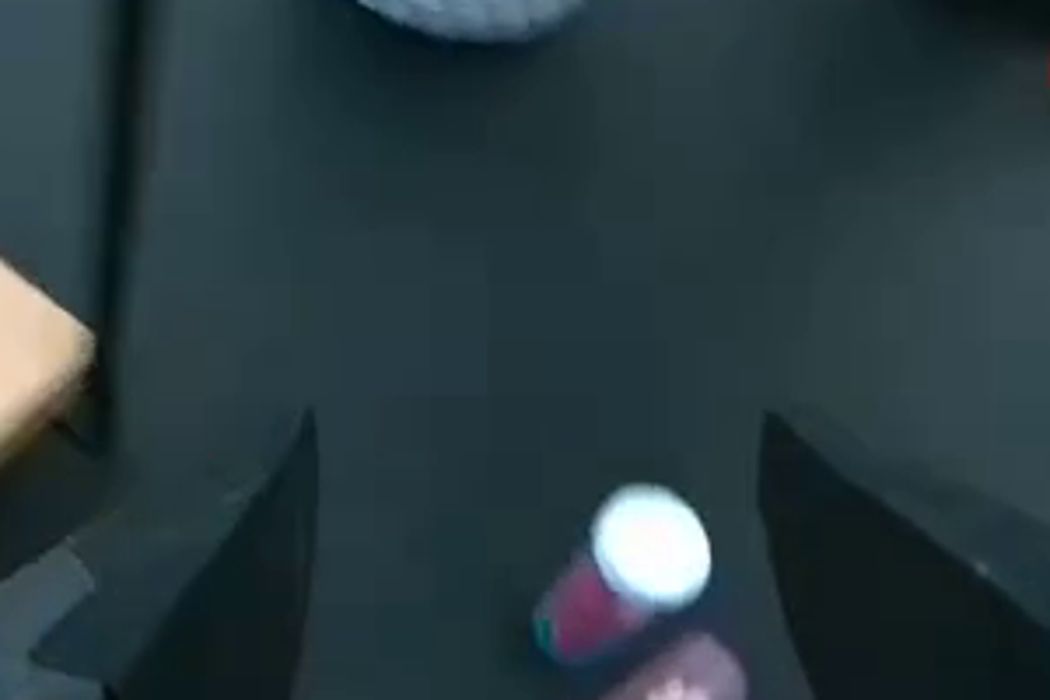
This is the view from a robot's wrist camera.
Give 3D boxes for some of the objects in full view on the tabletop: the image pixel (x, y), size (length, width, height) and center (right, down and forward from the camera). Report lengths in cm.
1. purple tube: [645, 558]; [2.8, 2.5, 6.4]; [2.1, 6.0, 29.6] cm

